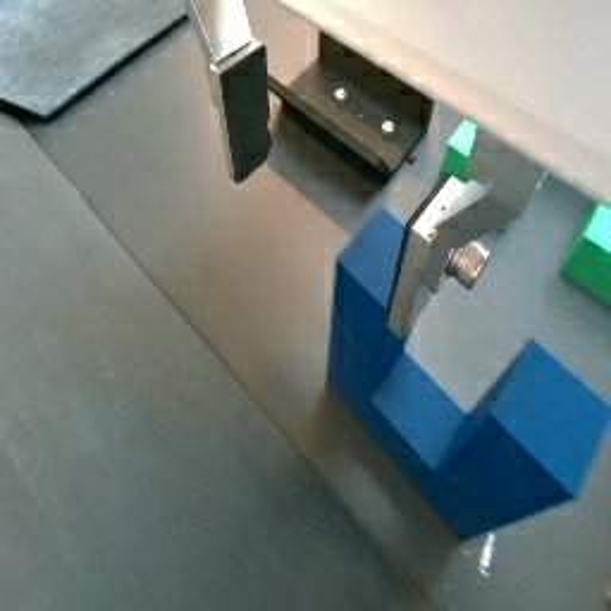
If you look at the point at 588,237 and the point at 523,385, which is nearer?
the point at 523,385

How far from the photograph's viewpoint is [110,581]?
0.122 metres

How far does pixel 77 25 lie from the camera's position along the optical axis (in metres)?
0.347

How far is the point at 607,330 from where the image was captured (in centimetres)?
24.4

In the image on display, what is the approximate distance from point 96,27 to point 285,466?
0.361 meters

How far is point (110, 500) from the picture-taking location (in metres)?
0.140

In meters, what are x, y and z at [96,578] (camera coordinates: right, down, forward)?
(-0.066, 0.067, 0.120)

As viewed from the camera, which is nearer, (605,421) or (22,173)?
(605,421)

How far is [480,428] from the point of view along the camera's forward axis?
0.436 feet

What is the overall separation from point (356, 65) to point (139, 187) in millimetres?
203

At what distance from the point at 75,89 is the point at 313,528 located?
14.24 inches

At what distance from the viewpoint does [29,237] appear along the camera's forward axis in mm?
222

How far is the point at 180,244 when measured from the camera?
0.282 metres

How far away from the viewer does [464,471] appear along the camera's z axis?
0.157m

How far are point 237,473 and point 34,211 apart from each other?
7.56 inches

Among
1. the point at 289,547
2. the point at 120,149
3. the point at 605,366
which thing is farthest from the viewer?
the point at 120,149

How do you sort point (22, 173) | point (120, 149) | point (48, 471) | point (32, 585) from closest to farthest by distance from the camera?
1. point (32, 585)
2. point (48, 471)
3. point (22, 173)
4. point (120, 149)

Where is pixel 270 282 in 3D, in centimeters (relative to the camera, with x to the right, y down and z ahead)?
(-2.0, -1.2, 26.6)

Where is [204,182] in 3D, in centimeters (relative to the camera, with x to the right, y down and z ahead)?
(-7.8, -7.6, 30.6)

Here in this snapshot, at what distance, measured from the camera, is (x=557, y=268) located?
0.264 m

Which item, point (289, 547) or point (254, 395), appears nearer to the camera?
point (289, 547)

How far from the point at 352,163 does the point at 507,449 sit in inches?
8.78

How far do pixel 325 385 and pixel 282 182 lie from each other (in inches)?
5.33
